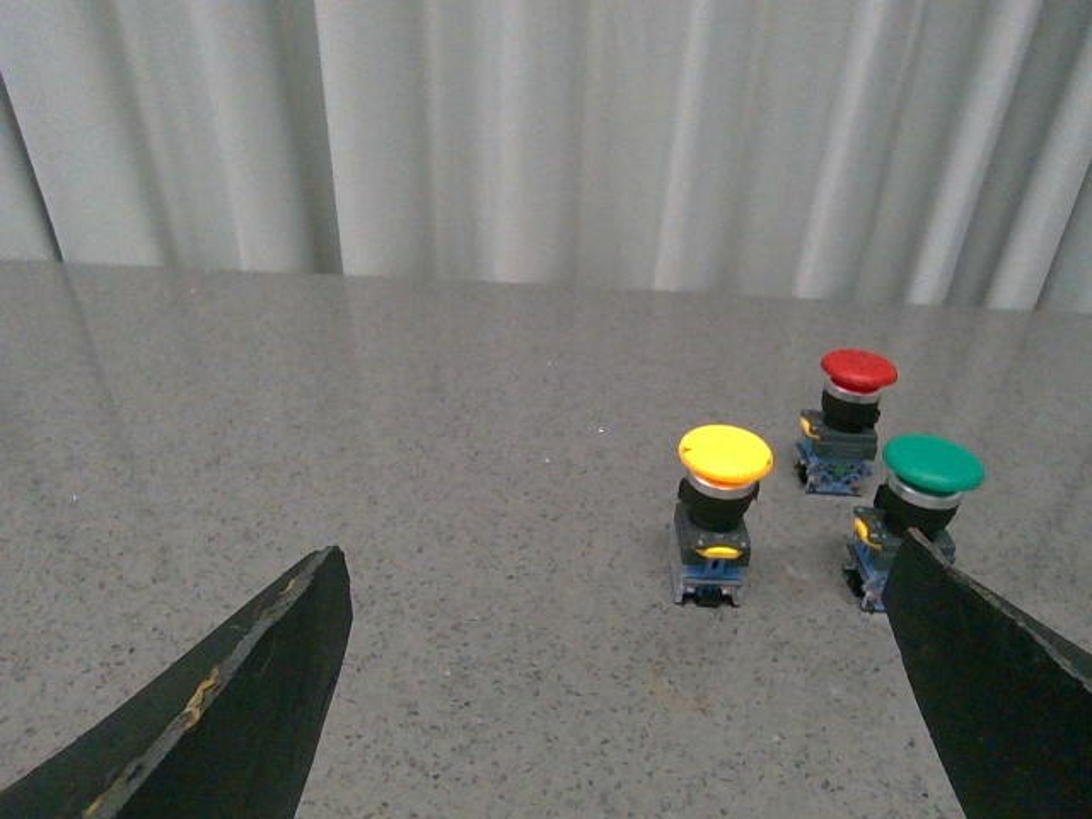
For someone opposite the camera, to bring the yellow cap seen at 726,456 closer to the green-capped button seen at 934,464, should I say move it to your right or left? Answer: Left.
To keep the red-capped button seen at 859,371 in the shot while discarding one half, right or left, which half goes? Answer: Left.
After a vertical flip (top swapped with bottom), which half of the image would the red-capped button seen at 859,371 be in, right or left? Answer: Right.
Would a gripper entering from the left border of the photo reach the green-capped button seen at 934,464 sooner than one entering from the right border? Answer: No.
